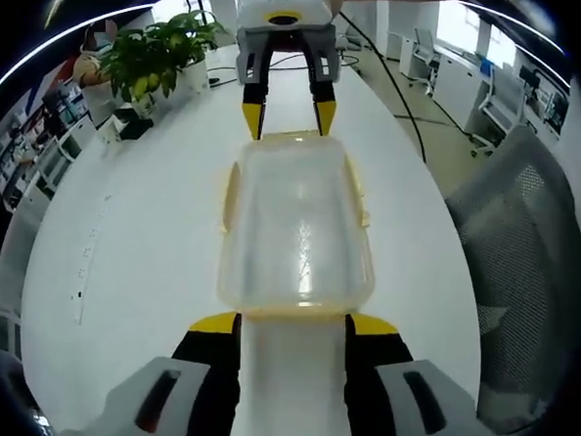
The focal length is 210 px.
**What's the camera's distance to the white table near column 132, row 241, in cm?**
24.4 cm

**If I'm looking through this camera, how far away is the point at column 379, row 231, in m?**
0.223 m

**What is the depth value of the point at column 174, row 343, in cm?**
16.9 cm

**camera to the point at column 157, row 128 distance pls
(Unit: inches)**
16.8 in

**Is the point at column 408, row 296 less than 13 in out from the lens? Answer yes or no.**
Yes

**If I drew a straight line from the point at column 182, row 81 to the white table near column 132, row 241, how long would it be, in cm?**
45.8 cm

